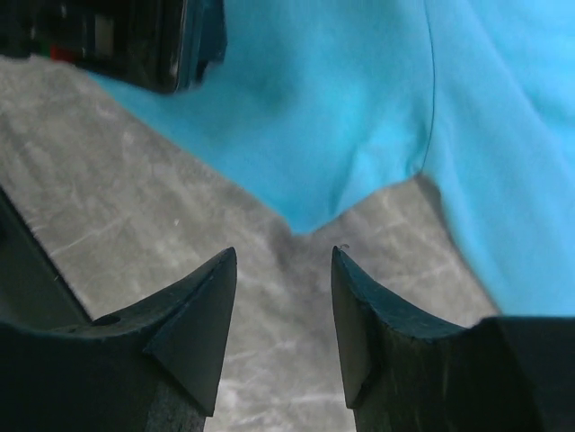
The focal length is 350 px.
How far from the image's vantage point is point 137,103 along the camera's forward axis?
181 mm

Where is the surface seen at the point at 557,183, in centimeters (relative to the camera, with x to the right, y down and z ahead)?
(12.6, -1.5, 16.7)

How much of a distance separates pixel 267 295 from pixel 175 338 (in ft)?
0.40

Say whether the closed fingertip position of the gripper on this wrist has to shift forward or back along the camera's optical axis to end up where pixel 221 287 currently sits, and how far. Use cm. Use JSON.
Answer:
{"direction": "back", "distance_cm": 2.7}

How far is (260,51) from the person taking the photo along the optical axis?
17.0 centimetres

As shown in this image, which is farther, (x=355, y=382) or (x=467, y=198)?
(x=467, y=198)

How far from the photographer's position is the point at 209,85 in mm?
176

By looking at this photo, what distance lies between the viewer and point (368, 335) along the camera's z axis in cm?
7.2

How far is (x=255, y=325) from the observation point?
20.2 centimetres

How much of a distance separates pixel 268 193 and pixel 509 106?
0.12 metres

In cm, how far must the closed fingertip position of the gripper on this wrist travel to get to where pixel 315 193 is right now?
4.5

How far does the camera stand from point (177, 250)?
0.20 meters

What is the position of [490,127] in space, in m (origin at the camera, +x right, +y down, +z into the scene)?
(0.092, -0.040, 0.164)

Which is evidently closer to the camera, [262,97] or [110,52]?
[110,52]

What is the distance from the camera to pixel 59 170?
0.20 m

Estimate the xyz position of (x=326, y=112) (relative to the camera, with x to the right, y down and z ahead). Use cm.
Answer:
(1.5, -4.9, 17.1)

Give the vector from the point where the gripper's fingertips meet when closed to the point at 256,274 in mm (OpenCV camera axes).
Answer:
(-16, 15, 46)

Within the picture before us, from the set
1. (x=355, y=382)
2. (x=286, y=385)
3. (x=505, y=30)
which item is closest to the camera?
(x=355, y=382)

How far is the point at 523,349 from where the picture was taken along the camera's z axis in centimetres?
3.2

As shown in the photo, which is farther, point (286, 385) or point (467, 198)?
point (286, 385)

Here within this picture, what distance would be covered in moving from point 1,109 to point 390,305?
0.23 meters

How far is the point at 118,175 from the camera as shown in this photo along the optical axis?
0.630 feet

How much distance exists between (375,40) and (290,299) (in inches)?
5.42

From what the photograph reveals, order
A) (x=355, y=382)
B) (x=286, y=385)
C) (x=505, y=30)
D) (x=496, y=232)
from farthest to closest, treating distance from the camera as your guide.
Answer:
(x=286, y=385), (x=496, y=232), (x=505, y=30), (x=355, y=382)

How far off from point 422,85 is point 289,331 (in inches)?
5.73

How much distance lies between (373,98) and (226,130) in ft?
0.24

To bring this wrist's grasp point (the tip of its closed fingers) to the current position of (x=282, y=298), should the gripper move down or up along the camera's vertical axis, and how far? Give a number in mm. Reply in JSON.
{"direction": "down", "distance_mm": 28}
